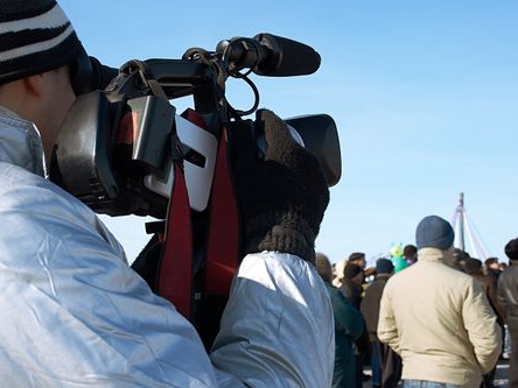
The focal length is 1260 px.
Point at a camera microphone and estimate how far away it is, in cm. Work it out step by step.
Pixel: (270, 55)
Edge pixels: (217, 49), (319, 62)
Apparent size = √((319 − 217)² + (62 − 49)²) = 103 px
Actual size ≈ 15.9 cm
Depth = focal length × actual size ÷ apparent size = 1260 × 15.9 ÷ 103 = 194.5 cm
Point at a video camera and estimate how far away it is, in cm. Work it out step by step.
Pixel: (155, 139)
Edge pixels: (50, 176), (319, 64)
Apparent size = √((319 − 50)² + (176 − 64)²) = 291 px
Actual size ≈ 39.8 cm
Depth = focal length × actual size ÷ apparent size = 1260 × 39.8 ÷ 291 = 172.3 cm
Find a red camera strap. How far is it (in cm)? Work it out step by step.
Pixel: (177, 248)
Edge pixels: (177, 310), (180, 159)
Apparent size = √((180 − 177)² + (310 − 159)²) = 151 px
Actual size ≈ 20.0 cm
Depth = focal length × actual size ÷ apparent size = 1260 × 20.0 ÷ 151 = 166.9 cm
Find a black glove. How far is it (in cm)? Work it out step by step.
Pixel: (277, 189)
Edge pixels: (257, 112), (295, 254)
Apparent size = √((295 − 257)² + (254 − 112)²) = 147 px
Actual size ≈ 20.3 cm
Depth = focal length × actual size ÷ apparent size = 1260 × 20.3 ÷ 147 = 174.0 cm
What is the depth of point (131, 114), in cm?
164.4
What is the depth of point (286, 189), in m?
1.71
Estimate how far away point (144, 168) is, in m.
1.64
